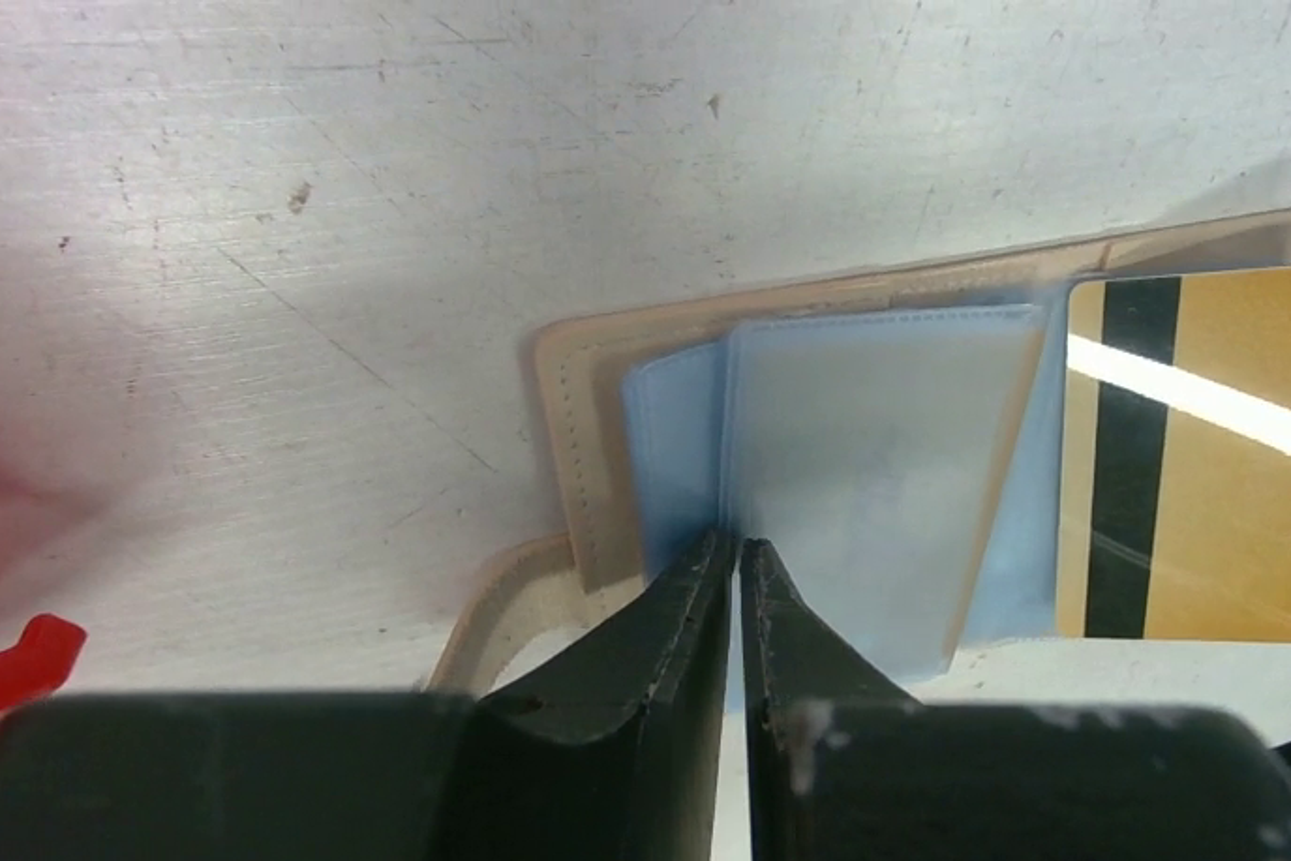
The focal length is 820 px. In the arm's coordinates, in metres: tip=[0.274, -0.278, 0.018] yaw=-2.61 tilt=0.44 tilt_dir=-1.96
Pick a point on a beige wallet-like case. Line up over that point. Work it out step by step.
Beige wallet-like case: at (580, 432)
Going straight down, the gripper lands at: (733, 552)
Offset right in the picture ≈ -0.023 m
Offset up in the picture ≈ 0.026 m
Picture right, in the arm's axes = (cos(yaw), sin(yaw)) = (cos(-2.61), sin(-2.61)) = (-0.862, -0.507)
Picture up, in the arm's axes = (-sin(yaw), cos(yaw)) = (0.507, -0.862)
Move = offset right × picture right + offset up × picture up = -0.023 × (-0.862, -0.507) + 0.026 × (0.507, -0.862) = (0.033, -0.011) m
Goal = tip + move = (0.274, -0.278) + (0.033, -0.011) = (0.307, -0.289) m
Length of the move = √(0.033² + (-0.011)²) = 0.035 m
Lined up already (within 0.02 m)? 0.035 ≥ 0.02, so no
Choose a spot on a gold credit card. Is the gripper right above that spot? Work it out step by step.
Gold credit card: at (1209, 451)
Going straight down, the gripper lands at: (733, 552)
Offset right in the picture ≈ 0.093 m
Offset up in the picture ≈ 0.009 m
Picture right, in the arm's axes = (cos(yaw), sin(yaw)) = (cos(-2.61), sin(-2.61)) = (-0.862, -0.507)
Picture up, in the arm's axes = (-sin(yaw), cos(yaw)) = (0.507, -0.862)
Move = offset right × picture right + offset up × picture up = 0.093 × (-0.862, -0.507) + 0.009 × (0.507, -0.862) = (-0.076, -0.055) m
Goal = tip + move = (0.274, -0.278) + (-0.076, -0.055) = (0.198, -0.333) m
Length of the move = √((-0.076)² + (-0.055)²) = 0.094 m
Lined up (within 0.02 m)? 0.094 ≥ 0.02, so no
